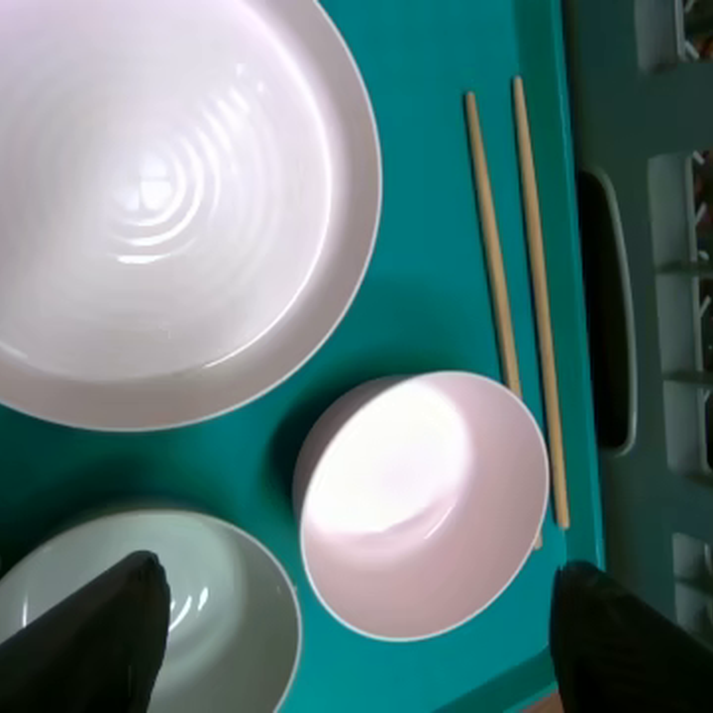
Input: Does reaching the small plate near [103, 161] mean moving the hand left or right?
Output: left
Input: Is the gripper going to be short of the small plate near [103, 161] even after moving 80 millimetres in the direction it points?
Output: yep
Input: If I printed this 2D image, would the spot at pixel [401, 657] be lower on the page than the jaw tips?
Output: yep
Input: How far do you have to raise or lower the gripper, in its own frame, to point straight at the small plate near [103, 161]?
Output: up 34 millimetres
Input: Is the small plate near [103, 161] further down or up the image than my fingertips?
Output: up
